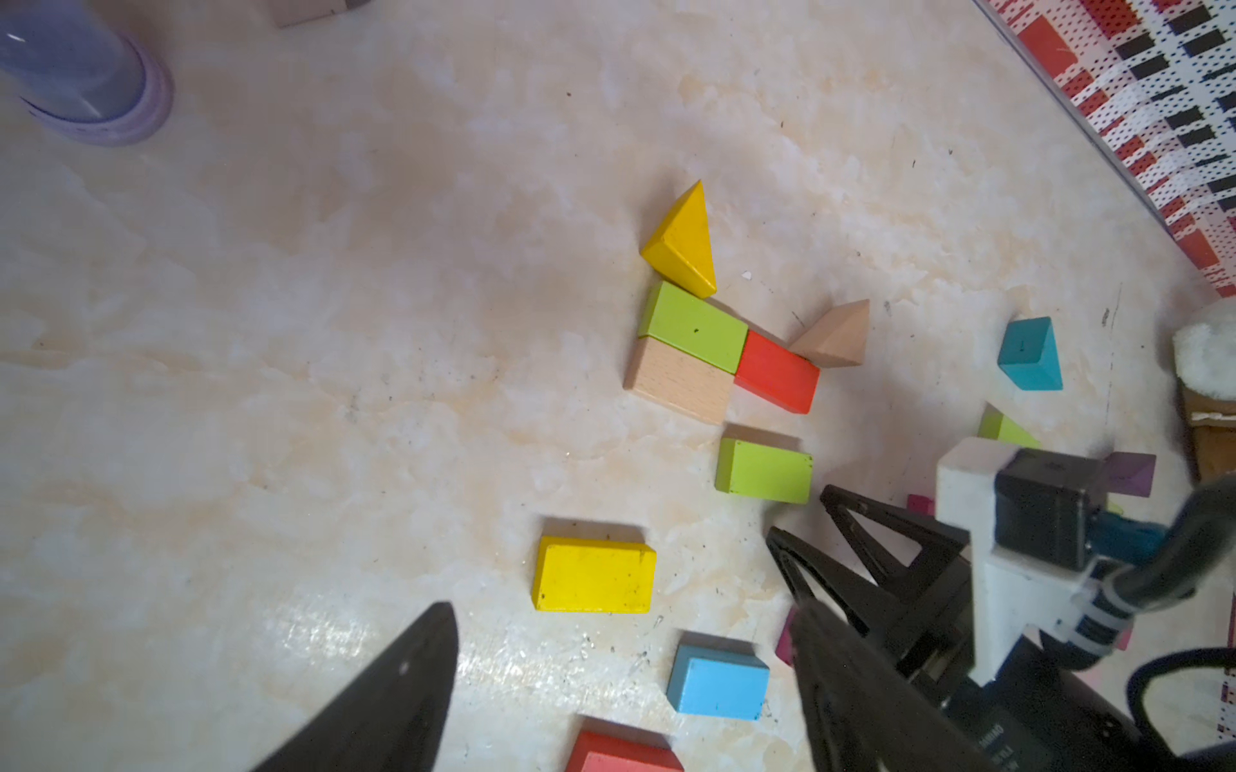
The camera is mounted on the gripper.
physical length of the yellow brick near [595, 574]: 62 mm
distance from the yellow wedge near [682, 244] to the blue brick near [720, 677]: 224 mm
